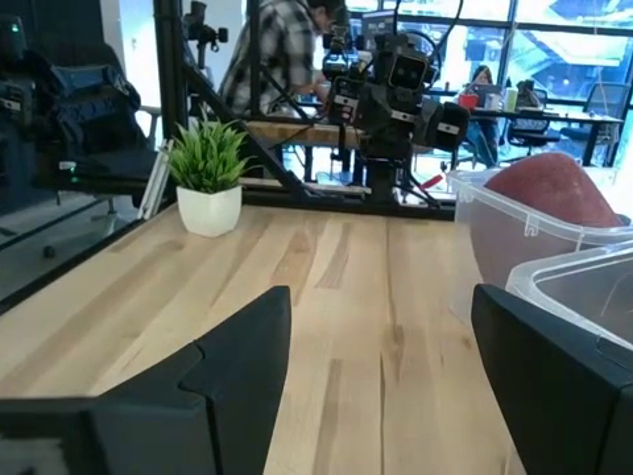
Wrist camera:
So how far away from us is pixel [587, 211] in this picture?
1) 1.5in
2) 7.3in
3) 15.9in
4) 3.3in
3

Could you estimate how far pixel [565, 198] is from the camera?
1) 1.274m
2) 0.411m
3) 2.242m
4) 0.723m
2

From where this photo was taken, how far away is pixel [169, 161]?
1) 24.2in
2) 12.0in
1

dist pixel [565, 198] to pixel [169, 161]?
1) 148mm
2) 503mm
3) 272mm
2

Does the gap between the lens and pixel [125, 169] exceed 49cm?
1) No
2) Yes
2

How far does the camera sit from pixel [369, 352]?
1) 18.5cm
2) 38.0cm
2

